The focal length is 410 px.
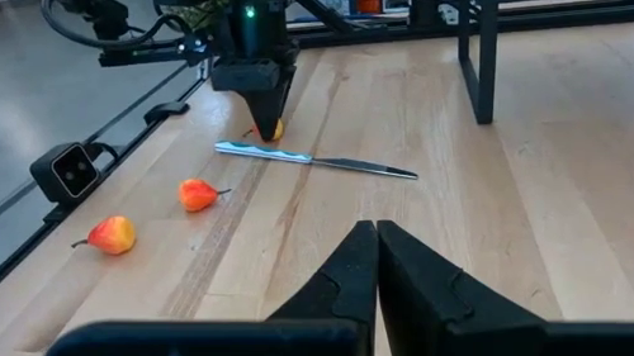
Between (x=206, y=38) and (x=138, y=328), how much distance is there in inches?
16.15

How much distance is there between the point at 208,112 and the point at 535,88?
423 millimetres

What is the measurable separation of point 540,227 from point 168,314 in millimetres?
277

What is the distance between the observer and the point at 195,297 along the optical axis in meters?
0.30

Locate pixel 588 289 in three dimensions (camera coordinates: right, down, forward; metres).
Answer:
(0.172, 0.070, 0.252)

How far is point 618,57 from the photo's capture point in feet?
1.69

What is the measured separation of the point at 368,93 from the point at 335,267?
485 mm

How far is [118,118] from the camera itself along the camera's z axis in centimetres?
280.4

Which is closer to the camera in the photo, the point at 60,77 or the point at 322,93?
the point at 322,93

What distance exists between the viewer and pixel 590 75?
48.5 centimetres

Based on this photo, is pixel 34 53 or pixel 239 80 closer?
pixel 239 80

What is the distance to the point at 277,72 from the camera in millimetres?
371

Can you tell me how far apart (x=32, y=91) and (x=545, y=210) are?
4.24 meters

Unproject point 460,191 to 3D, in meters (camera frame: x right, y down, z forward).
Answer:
(0.124, 0.012, 0.346)

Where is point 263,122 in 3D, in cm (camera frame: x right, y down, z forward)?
(-5.8, -6.1, 44.4)

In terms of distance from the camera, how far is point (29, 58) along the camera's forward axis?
14.368ft

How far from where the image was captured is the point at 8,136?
2826 millimetres

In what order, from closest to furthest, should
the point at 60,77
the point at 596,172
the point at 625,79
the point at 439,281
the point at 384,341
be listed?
the point at 439,281 → the point at 384,341 → the point at 596,172 → the point at 625,79 → the point at 60,77

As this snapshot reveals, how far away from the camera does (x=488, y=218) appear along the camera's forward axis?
316mm

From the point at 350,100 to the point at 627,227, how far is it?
0.33 metres

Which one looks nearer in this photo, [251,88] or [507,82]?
[251,88]

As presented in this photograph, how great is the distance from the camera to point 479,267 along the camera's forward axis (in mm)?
279

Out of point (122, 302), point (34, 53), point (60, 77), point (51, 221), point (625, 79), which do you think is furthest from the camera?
point (34, 53)
